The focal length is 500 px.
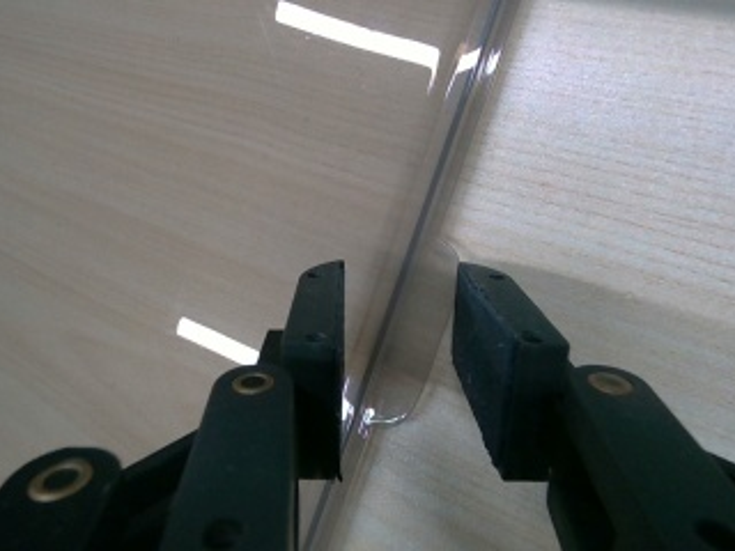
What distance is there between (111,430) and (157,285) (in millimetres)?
45

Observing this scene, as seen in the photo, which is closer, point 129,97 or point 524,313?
point 524,313

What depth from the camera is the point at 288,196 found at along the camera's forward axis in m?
0.131

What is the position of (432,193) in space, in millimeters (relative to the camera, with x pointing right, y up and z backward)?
(15, 19, -117)

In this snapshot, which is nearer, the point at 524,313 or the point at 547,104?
the point at 524,313

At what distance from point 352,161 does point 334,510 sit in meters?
0.085

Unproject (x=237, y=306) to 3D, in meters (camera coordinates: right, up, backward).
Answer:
(-0.035, -0.008, -0.133)

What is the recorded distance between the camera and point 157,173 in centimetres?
14.7

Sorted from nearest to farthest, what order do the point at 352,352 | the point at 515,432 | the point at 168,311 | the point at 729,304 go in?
the point at 515,432 < the point at 729,304 < the point at 352,352 < the point at 168,311

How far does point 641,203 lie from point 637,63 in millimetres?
30

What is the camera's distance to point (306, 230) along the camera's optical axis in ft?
0.419

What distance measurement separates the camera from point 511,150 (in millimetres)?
112

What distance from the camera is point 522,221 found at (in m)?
0.109

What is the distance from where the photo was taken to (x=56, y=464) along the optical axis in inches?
2.36

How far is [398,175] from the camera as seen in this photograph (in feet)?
0.395

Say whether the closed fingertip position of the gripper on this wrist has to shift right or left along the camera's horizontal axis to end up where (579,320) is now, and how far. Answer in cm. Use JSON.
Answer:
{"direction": "right", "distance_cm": 3.7}

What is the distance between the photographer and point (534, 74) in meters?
0.112

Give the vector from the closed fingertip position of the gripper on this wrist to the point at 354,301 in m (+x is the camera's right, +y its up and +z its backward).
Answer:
(-0.010, 0.000, -0.009)

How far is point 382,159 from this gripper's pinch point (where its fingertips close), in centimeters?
3.6

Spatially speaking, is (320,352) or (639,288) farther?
(639,288)

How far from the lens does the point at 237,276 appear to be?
133 millimetres

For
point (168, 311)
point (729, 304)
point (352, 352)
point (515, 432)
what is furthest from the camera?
point (168, 311)

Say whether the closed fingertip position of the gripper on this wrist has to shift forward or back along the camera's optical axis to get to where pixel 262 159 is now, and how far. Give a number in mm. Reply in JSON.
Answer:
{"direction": "forward", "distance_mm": 22}

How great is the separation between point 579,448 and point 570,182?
63 mm

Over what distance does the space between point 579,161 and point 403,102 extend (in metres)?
0.043

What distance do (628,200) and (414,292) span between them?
0.048m

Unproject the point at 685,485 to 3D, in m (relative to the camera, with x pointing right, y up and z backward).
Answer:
(0.032, -0.021, -0.051)
